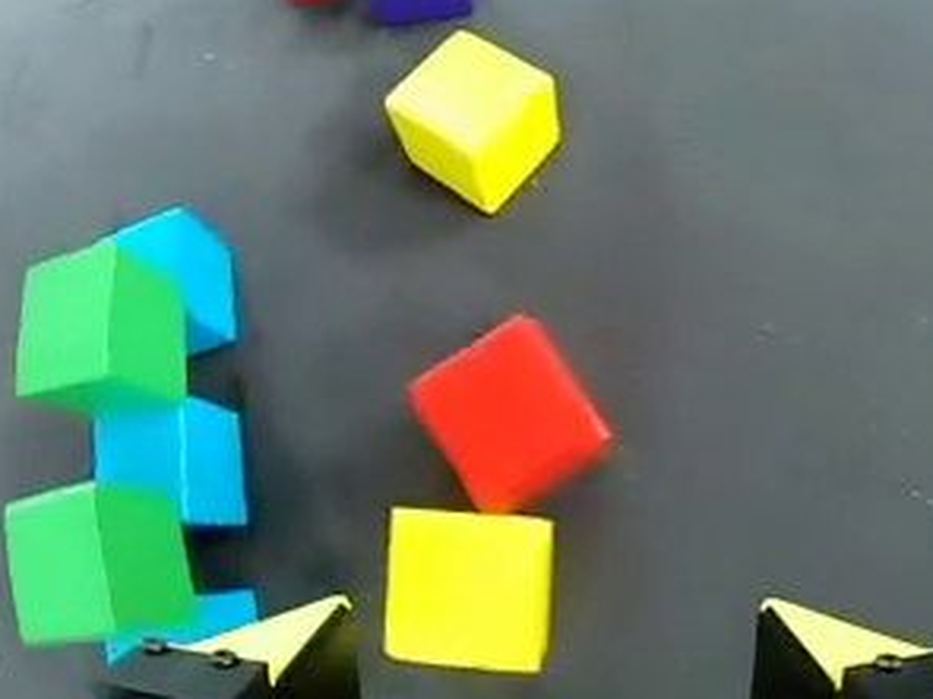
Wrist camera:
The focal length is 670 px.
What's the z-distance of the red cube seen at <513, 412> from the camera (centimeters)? 13.2 cm
